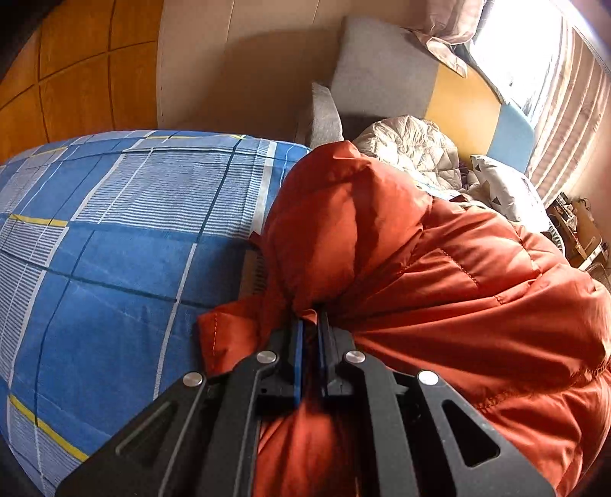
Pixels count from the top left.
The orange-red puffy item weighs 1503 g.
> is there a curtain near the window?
Yes, a striped curtain hangs beside the window.
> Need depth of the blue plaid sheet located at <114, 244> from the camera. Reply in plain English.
It's about 123 mm away.
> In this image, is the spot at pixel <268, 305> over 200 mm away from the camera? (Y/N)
N
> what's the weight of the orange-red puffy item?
1503 g
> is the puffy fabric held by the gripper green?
No, the puffy fabric at the gripper is orange-red.
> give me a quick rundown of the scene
A black gripper is holding a puffy orange-red quilted item over a bed with a blue plaid sheet. Behind it are a padded headboard or backrest in grey, yellow and blue, a cream quilted item, and a bright window with striped curtains. An orange-brown panelled surface is at the upper left.
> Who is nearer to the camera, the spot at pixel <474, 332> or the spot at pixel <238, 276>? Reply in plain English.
Going with the spot at pixel <474, 332>.
